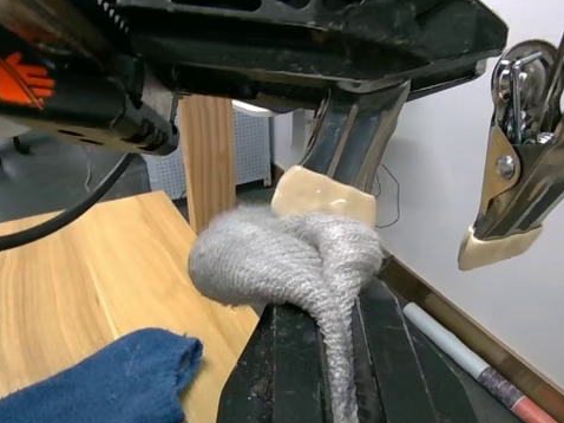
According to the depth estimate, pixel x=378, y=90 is 10.1 centimetres from the camera.
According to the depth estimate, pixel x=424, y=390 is 6.1 centimetres from the camera.
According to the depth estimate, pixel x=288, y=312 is 7.3 centimetres from the camera.
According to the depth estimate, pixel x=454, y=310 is 121.6 centimetres from the camera.
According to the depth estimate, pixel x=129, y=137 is 10.0 centimetres from the camera.
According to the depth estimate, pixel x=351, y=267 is 7.7 centimetres from the camera.
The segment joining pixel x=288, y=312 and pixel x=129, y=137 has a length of 5.4 centimetres.
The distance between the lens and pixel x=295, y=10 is 8.6 centimetres.
